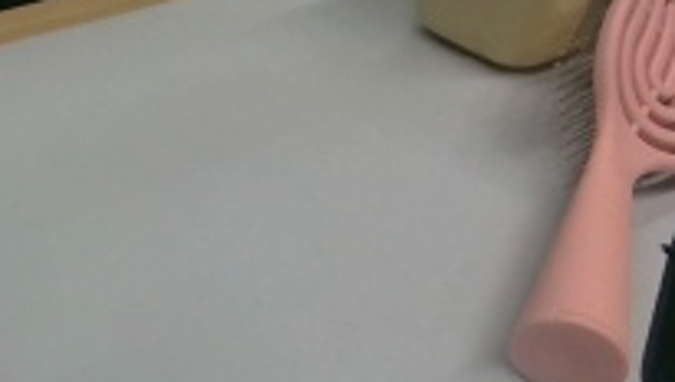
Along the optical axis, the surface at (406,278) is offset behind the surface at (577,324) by 0.053 metres.
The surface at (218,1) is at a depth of 0.431 metres.
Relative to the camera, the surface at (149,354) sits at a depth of 0.215 metres.
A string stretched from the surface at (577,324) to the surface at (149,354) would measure 0.122 metres.
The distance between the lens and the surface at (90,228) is 0.260 metres.
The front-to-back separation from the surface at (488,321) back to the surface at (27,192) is 0.039 metres.
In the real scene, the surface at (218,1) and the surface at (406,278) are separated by 0.250 metres, point to point.
